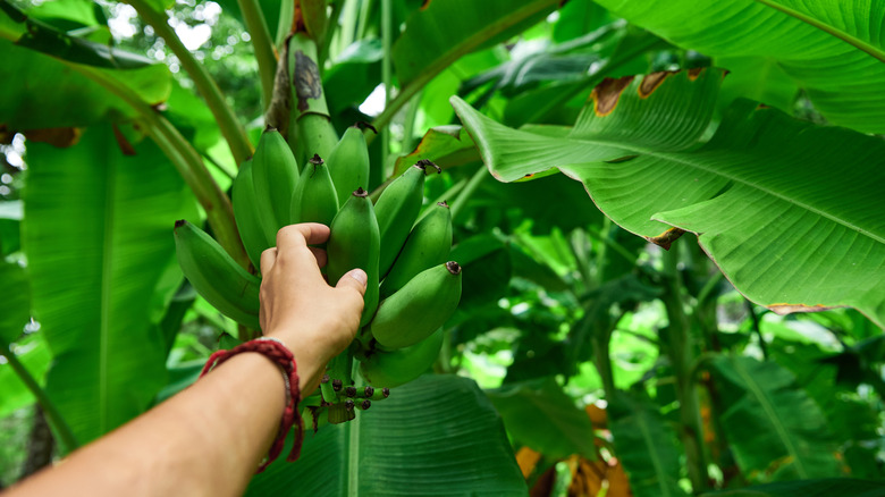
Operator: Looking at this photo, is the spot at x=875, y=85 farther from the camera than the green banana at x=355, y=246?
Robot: Yes
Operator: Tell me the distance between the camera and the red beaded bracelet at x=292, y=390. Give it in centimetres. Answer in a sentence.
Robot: From the look of it, the red beaded bracelet at x=292, y=390 is 52.3 centimetres from the camera.
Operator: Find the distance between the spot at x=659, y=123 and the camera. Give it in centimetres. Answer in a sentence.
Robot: The spot at x=659, y=123 lies at roughly 91.3 centimetres from the camera.
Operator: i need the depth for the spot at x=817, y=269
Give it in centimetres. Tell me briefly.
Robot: The camera depth at the spot at x=817, y=269 is 68.6 centimetres.
